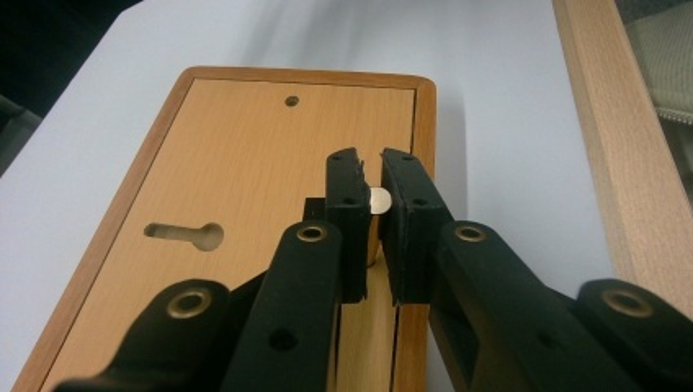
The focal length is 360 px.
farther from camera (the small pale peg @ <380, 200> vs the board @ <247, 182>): The board
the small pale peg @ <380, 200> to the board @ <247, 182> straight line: 2.7 inches
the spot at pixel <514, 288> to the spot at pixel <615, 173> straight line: 4.6 inches
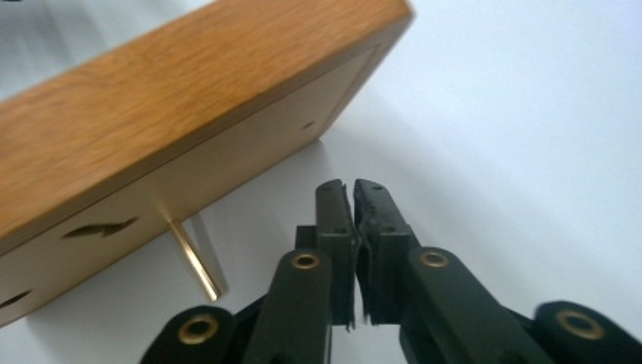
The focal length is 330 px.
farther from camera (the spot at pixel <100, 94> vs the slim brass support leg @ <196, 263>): The slim brass support leg @ <196, 263>
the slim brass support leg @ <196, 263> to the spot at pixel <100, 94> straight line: 4.2 inches
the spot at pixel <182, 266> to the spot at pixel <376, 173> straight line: 4.2 inches
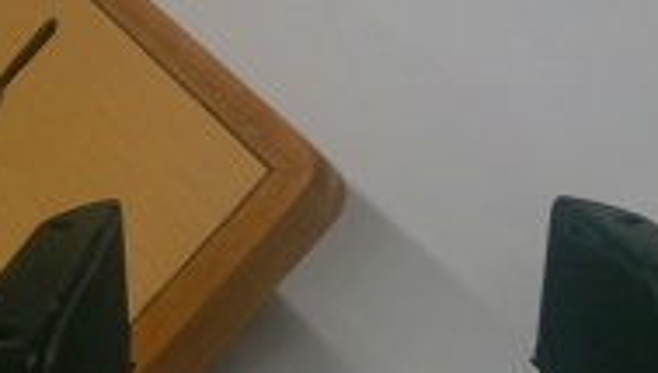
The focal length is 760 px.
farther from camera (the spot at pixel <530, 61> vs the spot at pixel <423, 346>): The spot at pixel <530, 61>
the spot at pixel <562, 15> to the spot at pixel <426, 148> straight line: 2.7 inches
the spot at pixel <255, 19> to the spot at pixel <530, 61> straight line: 3.6 inches
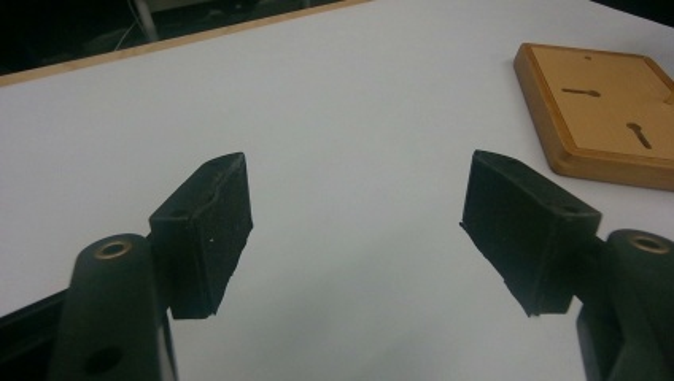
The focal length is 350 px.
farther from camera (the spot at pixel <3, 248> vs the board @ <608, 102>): The board @ <608, 102>
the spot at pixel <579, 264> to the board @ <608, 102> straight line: 11.6 inches
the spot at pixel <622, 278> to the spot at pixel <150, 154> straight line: 10.8 inches
